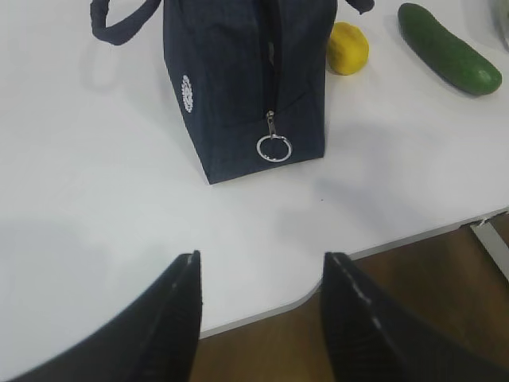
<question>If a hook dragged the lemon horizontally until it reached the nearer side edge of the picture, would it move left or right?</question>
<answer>right</answer>
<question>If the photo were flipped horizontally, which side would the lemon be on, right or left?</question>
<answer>left</answer>
